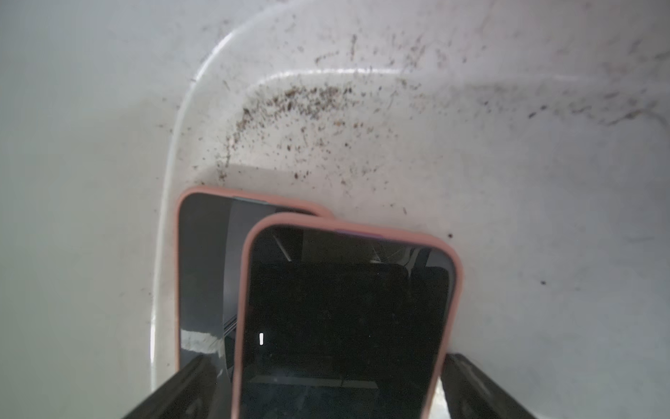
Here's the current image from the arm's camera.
> What's the length of the vector from the surface at <215, 216> to the surface at <353, 172>?
Taking depth into account, the surface at <215, 216> and the surface at <353, 172> are 2.3 inches apart.
> Depth of the surface at <608, 350> from the viewer?
The scene depth at the surface at <608, 350> is 3.1 inches.
> Quick one: depth of the surface at <353, 172>?
The camera sees the surface at <353, 172> at a depth of 3.6 inches.
> Estimate how far from the lens the surface at <215, 216> is.
The depth of the surface at <215, 216> is 3.9 inches.
> What's the depth to the surface at <216, 117>?
The photo places the surface at <216, 117> at a depth of 4.0 inches.
> How far does the camera sit from the surface at <497, 395>?
Relative to the camera, the surface at <497, 395> sits at a depth of 2.7 inches.
